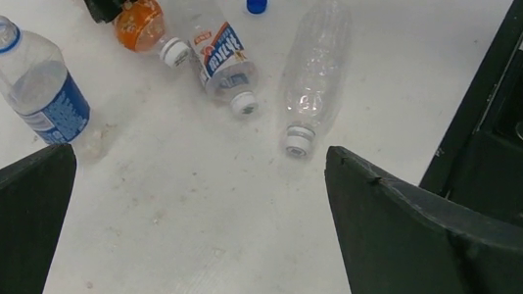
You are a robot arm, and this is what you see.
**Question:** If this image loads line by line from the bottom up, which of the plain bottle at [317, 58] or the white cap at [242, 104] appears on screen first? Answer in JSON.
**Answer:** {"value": "the white cap"}

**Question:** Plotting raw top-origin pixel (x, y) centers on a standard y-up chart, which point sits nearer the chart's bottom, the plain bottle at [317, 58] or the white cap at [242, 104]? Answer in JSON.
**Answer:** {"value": "the plain bottle"}

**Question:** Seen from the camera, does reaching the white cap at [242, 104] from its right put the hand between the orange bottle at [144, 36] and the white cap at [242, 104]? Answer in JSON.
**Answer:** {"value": "no"}

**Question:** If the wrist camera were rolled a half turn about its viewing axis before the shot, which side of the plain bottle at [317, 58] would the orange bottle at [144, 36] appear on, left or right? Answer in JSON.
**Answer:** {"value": "right"}

